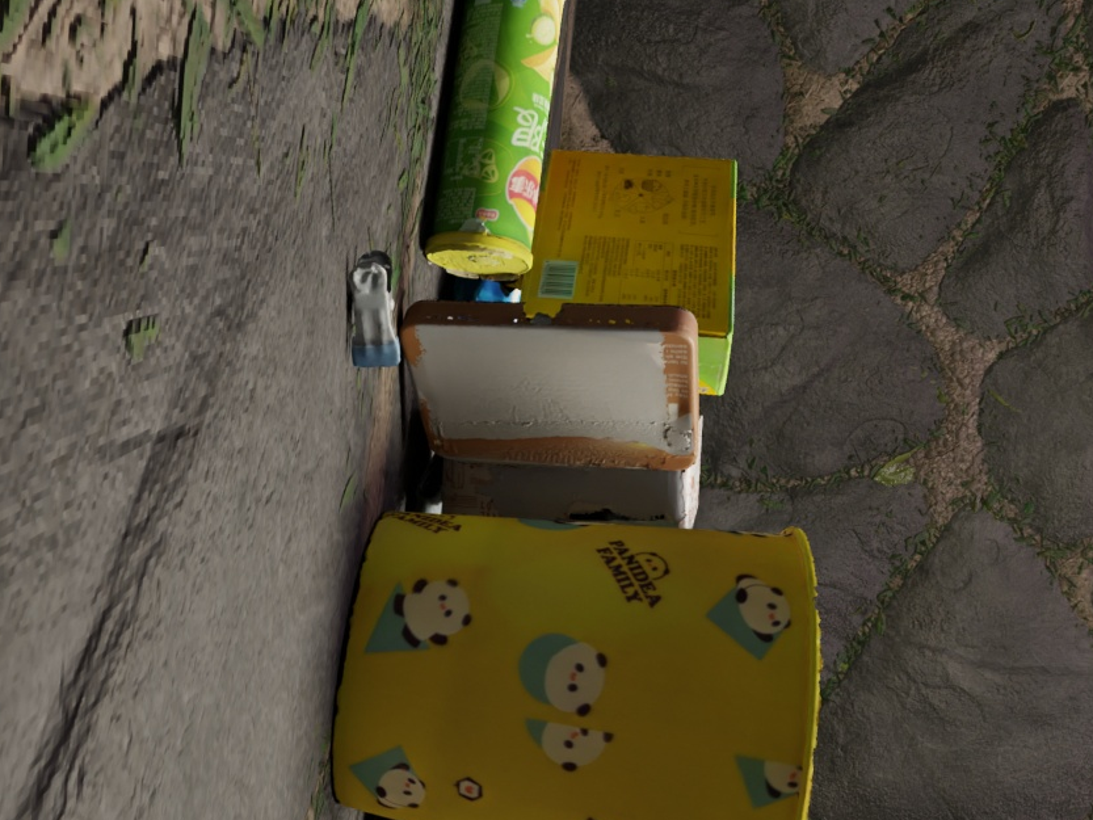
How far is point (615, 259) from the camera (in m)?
0.913
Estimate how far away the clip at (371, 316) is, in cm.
57.1
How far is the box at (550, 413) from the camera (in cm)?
80.8
